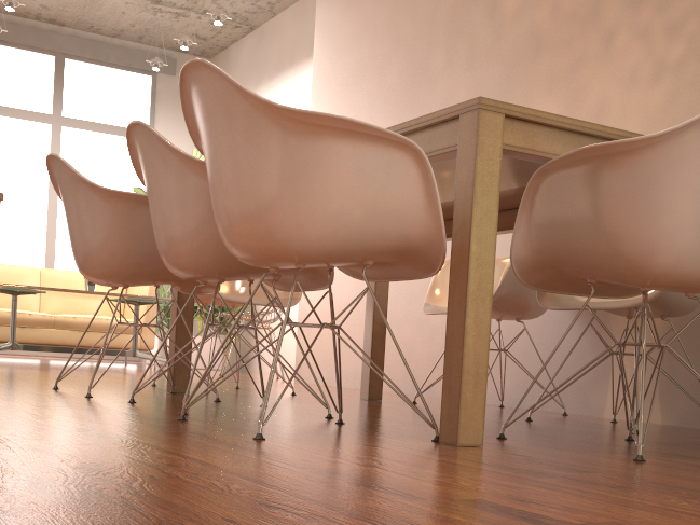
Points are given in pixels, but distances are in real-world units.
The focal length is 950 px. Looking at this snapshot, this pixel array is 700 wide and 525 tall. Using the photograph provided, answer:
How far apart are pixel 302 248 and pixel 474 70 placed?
130 inches

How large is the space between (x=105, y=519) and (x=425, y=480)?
648 mm

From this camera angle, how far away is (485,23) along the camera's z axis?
524 centimetres

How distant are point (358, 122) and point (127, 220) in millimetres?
1498

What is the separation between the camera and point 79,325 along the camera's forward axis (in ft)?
26.6

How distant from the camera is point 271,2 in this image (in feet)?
29.9

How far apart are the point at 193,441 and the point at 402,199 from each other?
29.8 inches

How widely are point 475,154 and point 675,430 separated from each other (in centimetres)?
171

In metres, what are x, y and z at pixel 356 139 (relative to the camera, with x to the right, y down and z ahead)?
(0.01, -0.27, 2.19)

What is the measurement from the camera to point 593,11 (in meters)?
4.52

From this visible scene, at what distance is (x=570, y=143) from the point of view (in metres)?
2.42

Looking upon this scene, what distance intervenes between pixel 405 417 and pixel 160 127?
7.93m

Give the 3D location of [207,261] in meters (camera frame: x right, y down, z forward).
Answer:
(-0.42, 0.00, 2.86)

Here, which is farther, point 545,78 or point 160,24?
point 160,24

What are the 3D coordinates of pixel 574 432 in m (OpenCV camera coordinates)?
(0.71, 0.53, 2.95)

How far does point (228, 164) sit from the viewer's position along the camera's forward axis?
227 cm

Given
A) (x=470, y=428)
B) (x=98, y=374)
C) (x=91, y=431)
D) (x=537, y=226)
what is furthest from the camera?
(x=98, y=374)

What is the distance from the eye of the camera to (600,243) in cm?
232

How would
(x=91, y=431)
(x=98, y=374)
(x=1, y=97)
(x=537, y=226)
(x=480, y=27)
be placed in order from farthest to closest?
(x=1, y=97) → (x=98, y=374) → (x=480, y=27) → (x=537, y=226) → (x=91, y=431)

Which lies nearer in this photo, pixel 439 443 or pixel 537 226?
pixel 439 443

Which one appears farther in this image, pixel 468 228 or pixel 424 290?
pixel 424 290

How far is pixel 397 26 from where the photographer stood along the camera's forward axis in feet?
19.8

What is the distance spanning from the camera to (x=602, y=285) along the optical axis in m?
2.66
